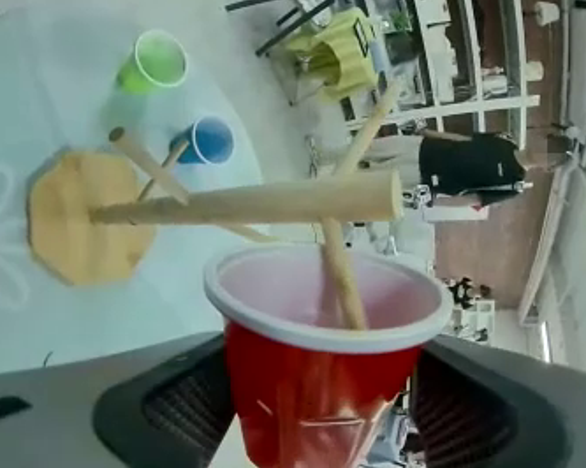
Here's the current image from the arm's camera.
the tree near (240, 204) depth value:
6.0 inches
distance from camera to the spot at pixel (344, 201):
4.6 inches
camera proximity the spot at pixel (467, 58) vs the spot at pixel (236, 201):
the spot at pixel (236, 201)
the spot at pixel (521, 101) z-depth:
73.2 inches
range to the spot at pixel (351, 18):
50.7 inches
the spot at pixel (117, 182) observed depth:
12.3 inches
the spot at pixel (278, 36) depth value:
56.8 inches
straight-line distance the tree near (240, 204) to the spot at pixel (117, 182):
10.2 inches
